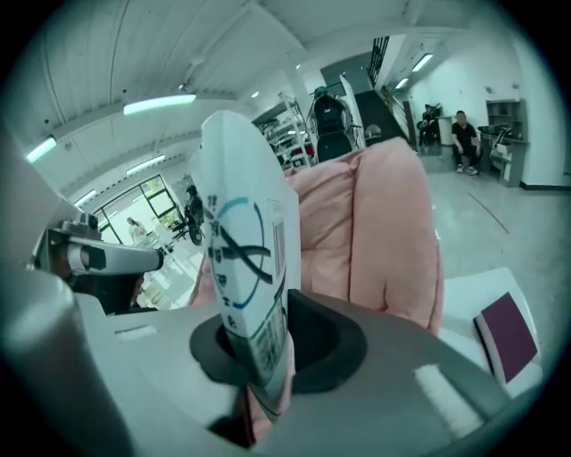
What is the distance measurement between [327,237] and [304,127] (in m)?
2.777

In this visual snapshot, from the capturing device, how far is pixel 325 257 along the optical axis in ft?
1.120

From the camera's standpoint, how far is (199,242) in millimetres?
2901

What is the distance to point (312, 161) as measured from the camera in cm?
252.0

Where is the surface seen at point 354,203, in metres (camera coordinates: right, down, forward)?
(0.170, -0.052, 0.298)

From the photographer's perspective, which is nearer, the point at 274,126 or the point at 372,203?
the point at 372,203

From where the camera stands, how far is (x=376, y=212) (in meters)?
0.239

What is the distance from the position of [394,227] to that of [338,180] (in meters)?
0.162

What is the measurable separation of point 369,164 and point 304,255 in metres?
0.284

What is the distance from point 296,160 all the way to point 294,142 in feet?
1.210

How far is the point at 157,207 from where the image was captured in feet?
13.785

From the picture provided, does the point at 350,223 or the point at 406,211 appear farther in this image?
the point at 350,223

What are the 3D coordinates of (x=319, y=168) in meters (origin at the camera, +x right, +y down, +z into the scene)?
(0.094, -0.145, 0.327)

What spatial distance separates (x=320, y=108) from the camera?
1000 mm

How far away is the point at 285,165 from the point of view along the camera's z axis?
9.301 feet

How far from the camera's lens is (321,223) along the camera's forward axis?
334 millimetres
